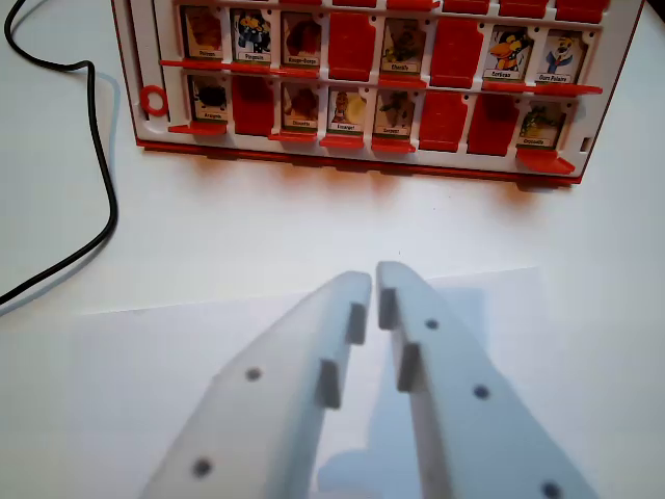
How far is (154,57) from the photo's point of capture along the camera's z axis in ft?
0.74

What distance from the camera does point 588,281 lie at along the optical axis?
225mm

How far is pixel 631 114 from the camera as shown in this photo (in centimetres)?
28.5

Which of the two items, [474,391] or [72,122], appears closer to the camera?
[474,391]

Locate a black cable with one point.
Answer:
(102,161)

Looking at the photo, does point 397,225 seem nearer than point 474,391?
No

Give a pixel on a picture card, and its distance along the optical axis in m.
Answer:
(208, 101), 0.240 m

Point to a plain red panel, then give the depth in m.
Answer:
(253,104), 0.238 m

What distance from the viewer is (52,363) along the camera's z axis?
0.639 ft

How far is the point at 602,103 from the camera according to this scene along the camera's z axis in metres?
0.22

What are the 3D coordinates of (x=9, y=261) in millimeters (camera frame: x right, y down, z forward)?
(-200, 14, 218)

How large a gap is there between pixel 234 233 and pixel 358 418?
13.5cm

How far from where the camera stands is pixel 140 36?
0.22 meters

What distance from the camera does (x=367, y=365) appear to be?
20.1 centimetres

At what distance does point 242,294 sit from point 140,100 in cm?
14.7

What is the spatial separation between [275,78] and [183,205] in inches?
4.09

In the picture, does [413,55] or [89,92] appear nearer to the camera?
[413,55]

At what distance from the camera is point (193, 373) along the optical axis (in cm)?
19.4

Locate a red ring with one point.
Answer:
(154, 101)

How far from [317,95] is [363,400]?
0.19m

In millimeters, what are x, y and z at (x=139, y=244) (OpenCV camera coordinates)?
(-125, 4, 230)
